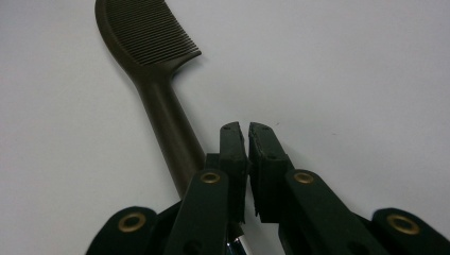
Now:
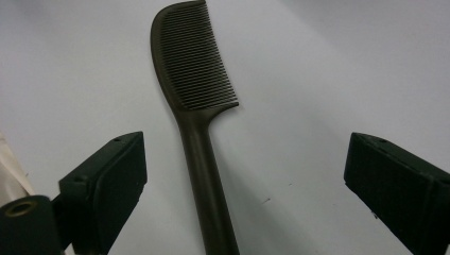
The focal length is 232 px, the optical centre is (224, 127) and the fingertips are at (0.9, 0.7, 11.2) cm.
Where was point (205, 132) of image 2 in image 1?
[166, 83]
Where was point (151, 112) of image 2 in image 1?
[104, 82]
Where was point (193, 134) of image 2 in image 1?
[152, 85]
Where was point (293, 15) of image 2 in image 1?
out of view
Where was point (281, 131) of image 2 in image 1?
[254, 72]
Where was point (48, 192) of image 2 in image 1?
out of view
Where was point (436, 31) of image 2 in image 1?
out of view
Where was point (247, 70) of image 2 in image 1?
[205, 22]
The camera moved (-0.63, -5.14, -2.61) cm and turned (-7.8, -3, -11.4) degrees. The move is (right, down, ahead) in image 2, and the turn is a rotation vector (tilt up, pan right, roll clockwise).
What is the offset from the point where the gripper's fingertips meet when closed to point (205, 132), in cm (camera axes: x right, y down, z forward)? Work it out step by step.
Match in image 1: (166, 83)
Lens distortion: small
Corrected for the turn = (166, 83) rotated by (7.8, 3, 11.4) degrees = (190, 40)
Disparity in y = 40 − 132 = -92 px
Pixels from centre = 40 − 127 = -87 px
Depth = (focal length × move down − pixels from centre × move ahead) / disparity = (232 × (-5.14) − (-87) × (-2.61)) / (-92) = (-1192.48 − 227.07) / (-92) = -1419.55 / (-92) = 15.4 cm
Right of the camera = (x − centre x) × depth / focal length = (205 − 224) × 15.4 / 232 = -1.3 cm
Down from the camera = (y − centre y) × depth / focal length = (132 − 127) × 15.4 / 232 = 0.3 cm
Offset = (right, down, depth) − fingertips = (-1.3, 0.3, 15.4) − (0.9, 0.7, 11.2) = (-2.2, -0.4, 4.2) cm
Between the fingers? no
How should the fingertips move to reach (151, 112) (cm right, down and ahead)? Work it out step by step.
Match in image 1: (104, 82)
Lens distortion: small
Corrected for the turn = (104, 82) rotated by (7.8, 3, 11.4) degrees = (129, 27)
Disparity in y = 27 − 112 = -85 px
Pixels from centre = 27 − 127 = -100 px
Depth = (focal length × move down − pixels from centre × move ahead) / disparity = (232 × (-5.14) − (-100) × (-2.61)) / (-85) = (-1192.48 − 261) / (-85) = -1453.48 / (-85) = 17.1 cm
Right of the camera = (x − centre x) × depth / focal length = (151 − 224) × 17.1 / 232 = -5.4 cm
Down from the camera = (y − centre y) × depth / focal length = (112 − 127) × 17.1 / 232 = -1.1 cm
Offset = (right, down, depth) − fingertips = (-5.4, -1.1, 17.1) − (0.9, 0.7, 11.2) = (-6.3, -1.8, 5.9) cm
Between the fingers? no
